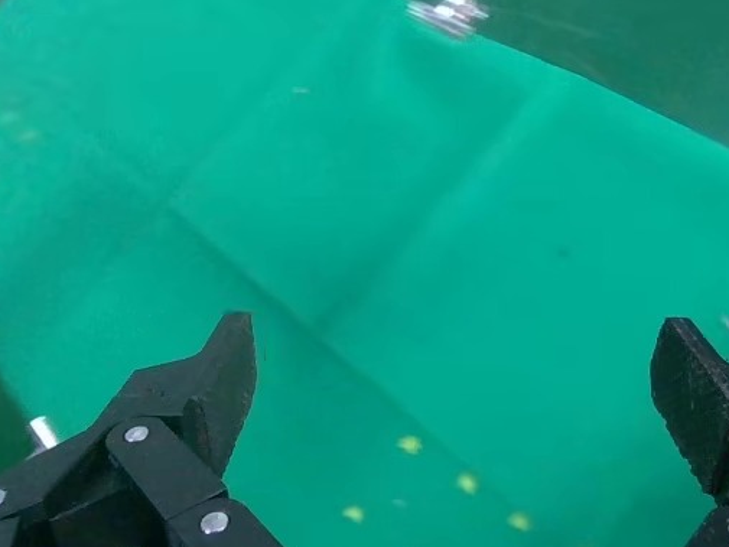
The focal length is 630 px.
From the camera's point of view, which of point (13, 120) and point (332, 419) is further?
point (13, 120)

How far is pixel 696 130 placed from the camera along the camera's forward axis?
48.5 centimetres

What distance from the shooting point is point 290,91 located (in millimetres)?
669

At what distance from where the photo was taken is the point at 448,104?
1.913 ft

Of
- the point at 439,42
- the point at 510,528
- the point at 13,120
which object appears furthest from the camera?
the point at 13,120

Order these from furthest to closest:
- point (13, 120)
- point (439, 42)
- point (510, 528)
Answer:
1. point (13, 120)
2. point (439, 42)
3. point (510, 528)

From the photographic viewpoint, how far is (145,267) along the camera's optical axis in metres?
0.679

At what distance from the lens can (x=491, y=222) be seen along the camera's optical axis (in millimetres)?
529

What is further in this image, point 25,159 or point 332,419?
point 25,159

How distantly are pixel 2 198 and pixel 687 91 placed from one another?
77.9 cm

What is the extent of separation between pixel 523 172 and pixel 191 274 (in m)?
0.342

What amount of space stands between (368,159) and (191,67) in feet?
0.911

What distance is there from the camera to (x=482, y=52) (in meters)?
0.585

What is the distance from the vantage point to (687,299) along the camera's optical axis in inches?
17.47

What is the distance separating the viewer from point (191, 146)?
2.316 ft

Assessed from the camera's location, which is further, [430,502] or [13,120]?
[13,120]

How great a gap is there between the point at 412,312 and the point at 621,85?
0.862 feet

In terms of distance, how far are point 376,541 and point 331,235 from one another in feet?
0.888

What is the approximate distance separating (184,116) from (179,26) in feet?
0.420

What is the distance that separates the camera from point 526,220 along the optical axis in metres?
0.516

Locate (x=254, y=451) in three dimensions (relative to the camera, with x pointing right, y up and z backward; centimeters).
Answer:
(-9.4, -15.4, -55.0)

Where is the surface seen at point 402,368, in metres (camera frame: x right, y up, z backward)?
(0.032, -0.079, -0.520)

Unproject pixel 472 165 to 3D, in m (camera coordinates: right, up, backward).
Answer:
(0.096, 0.095, -0.554)
